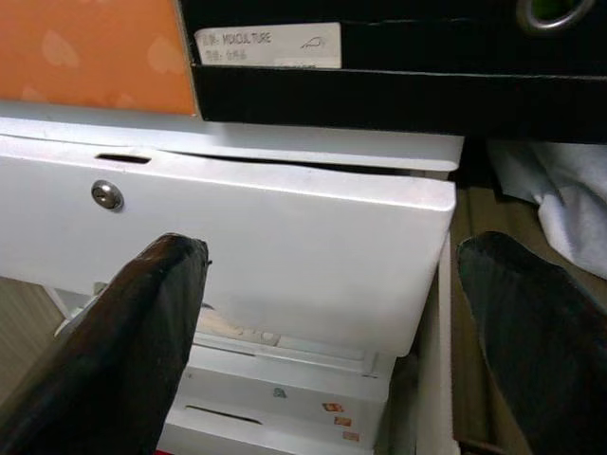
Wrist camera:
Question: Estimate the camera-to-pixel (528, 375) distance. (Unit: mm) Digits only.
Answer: 72

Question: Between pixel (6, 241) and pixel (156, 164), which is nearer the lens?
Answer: pixel (156, 164)

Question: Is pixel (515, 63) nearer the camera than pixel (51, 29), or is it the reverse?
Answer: pixel (515, 63)

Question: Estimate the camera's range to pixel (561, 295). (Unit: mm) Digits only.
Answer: 67

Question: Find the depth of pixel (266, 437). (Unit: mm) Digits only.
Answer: 482

